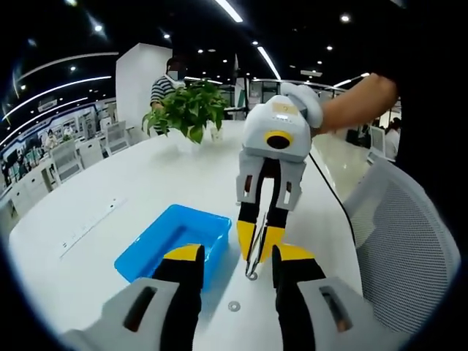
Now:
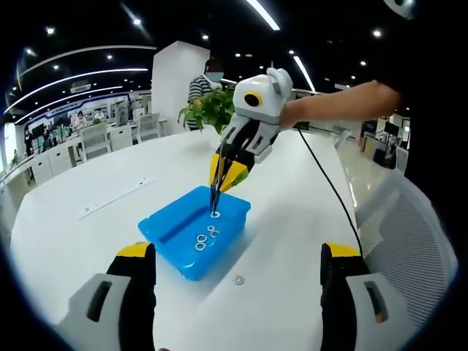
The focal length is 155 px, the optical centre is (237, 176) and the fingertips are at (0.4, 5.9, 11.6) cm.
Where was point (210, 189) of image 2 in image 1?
[184, 207]
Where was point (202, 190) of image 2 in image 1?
[176, 209]
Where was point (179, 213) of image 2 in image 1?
[155, 241]
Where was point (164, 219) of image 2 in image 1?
[140, 250]
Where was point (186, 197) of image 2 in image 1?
[160, 220]
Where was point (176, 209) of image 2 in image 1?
[151, 236]
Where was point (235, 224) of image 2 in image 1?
[218, 244]
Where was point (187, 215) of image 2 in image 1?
[163, 240]
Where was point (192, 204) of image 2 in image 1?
[167, 227]
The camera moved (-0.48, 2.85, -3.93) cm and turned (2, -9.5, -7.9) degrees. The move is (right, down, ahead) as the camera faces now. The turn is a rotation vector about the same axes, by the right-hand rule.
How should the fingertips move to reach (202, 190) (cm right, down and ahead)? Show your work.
Same point in image 1: (176, 209)
Lens distortion: too large to triangulate
Depth by eye ≈ 32.3 cm
Right of the camera = (x − centre x) × depth / focal length = (202 − 237) × 32.3 / 155 = -7.3 cm
Down from the camera = (y − centre y) × depth / focal length = (190 − 176) × 32.3 / 155 = 2.9 cm
From the fingertips = (right, down, depth) − fingertips = (-7.3, 2.9, 32.3) − (0.4, 5.9, 11.6) = (-7.7, -3.0, 20.7) cm
Between the fingers? no
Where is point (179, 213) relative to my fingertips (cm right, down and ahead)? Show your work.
Same point in image 1: (155, 241)
Lens distortion: too large to triangulate
Depth by eye ≈ 27.8 cm
Right of the camera ≈ -11.1 cm
Down from the camera ≈ 7.3 cm
From the fingertips = (right, down, depth) − fingertips = (-11.1, 7.3, 27.8) − (0.4, 5.9, 11.6) = (-11.5, 1.4, 16.2) cm
Between the fingers? no
